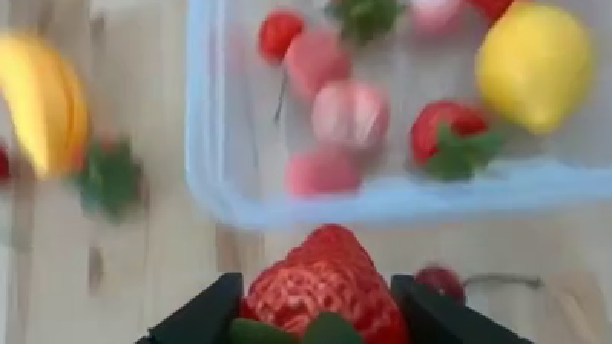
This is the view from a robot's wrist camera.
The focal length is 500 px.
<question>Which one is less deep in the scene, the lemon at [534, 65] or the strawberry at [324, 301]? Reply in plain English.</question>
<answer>When the lemon at [534, 65] and the strawberry at [324, 301] are compared by distance to the camera, the closer is the strawberry.</answer>
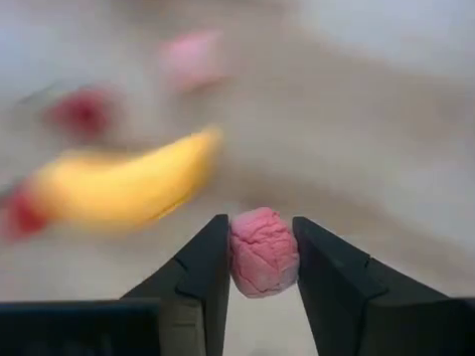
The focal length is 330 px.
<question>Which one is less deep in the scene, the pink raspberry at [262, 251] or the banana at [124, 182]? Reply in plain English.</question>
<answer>When the pink raspberry at [262, 251] and the banana at [124, 182] are compared by distance to the camera, the closer is the pink raspberry.</answer>
